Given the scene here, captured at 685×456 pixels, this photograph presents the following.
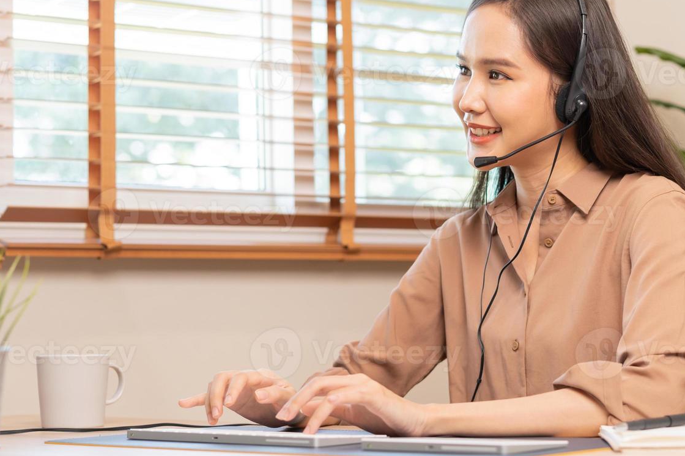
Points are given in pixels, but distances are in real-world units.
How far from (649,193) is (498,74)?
0.31 meters

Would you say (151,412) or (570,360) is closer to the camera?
(570,360)

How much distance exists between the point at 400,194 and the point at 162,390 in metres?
0.83

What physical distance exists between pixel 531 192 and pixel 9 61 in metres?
1.18

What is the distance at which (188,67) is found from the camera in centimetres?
226

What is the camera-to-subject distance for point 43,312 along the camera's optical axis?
197cm

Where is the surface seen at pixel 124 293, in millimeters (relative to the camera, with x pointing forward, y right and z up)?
(2069, -495, -149)

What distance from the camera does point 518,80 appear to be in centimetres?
147

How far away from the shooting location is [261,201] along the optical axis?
231cm

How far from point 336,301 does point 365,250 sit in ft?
0.50

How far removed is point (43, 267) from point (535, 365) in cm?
110

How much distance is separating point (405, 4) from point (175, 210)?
2.93 feet

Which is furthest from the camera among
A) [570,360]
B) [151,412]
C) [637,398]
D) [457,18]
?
[457,18]

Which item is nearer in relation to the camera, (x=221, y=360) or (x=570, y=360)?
(x=570, y=360)

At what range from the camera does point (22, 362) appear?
1939 mm

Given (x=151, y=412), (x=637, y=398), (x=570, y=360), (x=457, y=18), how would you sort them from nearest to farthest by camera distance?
(x=637, y=398) < (x=570, y=360) < (x=151, y=412) < (x=457, y=18)

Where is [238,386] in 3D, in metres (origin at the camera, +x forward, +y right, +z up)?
(1.20, -0.14, -0.21)

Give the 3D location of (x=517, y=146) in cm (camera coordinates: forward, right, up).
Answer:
(149, 28, 13)

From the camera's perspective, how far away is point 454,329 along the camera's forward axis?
158cm

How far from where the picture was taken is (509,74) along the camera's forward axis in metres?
1.48

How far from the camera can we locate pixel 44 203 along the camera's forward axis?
202cm

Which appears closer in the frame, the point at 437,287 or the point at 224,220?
the point at 437,287

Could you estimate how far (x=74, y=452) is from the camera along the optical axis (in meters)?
0.90
